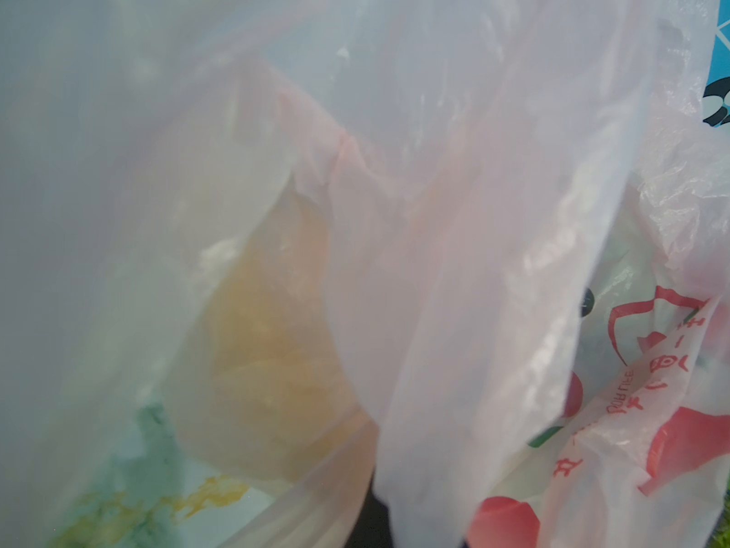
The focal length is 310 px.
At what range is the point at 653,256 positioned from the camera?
19.6 centimetres

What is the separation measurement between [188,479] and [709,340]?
28.2 cm

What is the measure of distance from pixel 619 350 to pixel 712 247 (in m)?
0.09

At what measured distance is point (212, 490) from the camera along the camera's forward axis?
0.14 m

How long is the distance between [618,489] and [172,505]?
18.6 centimetres

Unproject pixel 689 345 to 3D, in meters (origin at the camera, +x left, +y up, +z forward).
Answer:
(-0.183, -0.038, 0.155)

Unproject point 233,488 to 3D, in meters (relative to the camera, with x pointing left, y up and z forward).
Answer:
(0.056, -0.087, 0.147)

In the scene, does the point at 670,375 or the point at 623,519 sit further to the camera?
the point at 670,375

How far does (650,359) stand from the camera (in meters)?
0.17

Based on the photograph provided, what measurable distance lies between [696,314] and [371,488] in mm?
233

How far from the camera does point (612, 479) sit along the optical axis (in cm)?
12.4

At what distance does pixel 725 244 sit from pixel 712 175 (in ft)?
0.14

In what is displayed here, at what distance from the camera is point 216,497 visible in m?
0.14

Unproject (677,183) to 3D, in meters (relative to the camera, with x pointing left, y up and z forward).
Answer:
(-0.201, 0.054, 0.173)

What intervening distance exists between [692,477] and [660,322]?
0.358 ft

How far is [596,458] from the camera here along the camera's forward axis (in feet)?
0.43

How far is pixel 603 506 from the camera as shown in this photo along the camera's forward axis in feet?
0.39

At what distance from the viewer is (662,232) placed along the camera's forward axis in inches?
7.15

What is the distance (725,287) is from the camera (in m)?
0.17
